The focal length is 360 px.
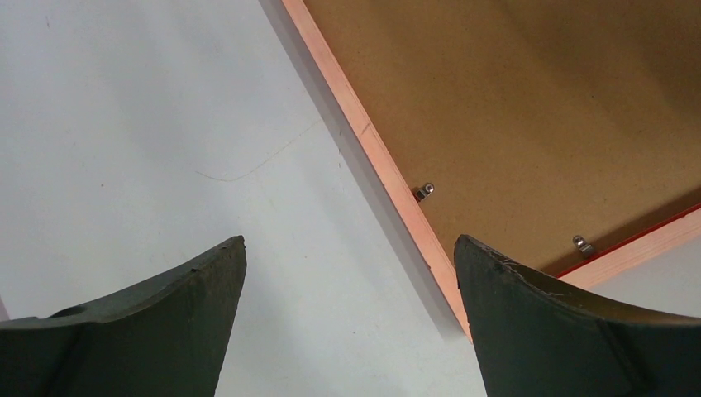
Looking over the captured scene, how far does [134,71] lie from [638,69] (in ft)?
1.366

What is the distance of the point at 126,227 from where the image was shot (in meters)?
0.319

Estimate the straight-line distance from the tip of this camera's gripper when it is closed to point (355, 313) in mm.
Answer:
155

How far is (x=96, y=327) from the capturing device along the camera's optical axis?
0.205 ft

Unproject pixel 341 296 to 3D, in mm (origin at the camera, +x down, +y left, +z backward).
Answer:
(79, 9, -288)

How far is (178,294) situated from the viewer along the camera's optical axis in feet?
0.301

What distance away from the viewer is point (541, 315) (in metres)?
0.081

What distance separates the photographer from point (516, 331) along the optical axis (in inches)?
3.67

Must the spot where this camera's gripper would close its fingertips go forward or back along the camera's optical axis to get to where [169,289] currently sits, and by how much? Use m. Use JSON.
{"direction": "back", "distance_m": 0.060}

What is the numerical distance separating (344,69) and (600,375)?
26.8cm

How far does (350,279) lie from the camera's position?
0.288m

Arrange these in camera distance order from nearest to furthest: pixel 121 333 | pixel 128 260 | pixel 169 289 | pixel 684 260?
pixel 121 333, pixel 169 289, pixel 684 260, pixel 128 260

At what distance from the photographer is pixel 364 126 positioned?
27.3 centimetres

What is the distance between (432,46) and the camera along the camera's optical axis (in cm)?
28.0

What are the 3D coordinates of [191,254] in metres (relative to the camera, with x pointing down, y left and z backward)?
(0.048, 0.141, -0.309)

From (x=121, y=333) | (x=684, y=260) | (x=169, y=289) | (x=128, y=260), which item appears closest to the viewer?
(x=121, y=333)

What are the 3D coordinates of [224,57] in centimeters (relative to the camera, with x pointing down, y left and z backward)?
(-12.5, 11.3, -31.2)

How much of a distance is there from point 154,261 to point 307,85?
205mm

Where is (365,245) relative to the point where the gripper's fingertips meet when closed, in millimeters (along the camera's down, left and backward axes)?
(18, -12, -138)

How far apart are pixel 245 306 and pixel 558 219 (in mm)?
257

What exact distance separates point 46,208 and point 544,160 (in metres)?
0.439

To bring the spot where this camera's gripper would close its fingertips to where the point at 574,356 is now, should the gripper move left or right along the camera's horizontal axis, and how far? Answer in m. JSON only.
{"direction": "right", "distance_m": 0.045}

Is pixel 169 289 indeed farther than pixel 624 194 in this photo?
No

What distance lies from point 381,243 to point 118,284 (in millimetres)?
240

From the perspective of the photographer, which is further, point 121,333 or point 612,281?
point 612,281

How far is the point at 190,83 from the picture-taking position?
1.035 feet

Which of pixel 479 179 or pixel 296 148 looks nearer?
pixel 479 179
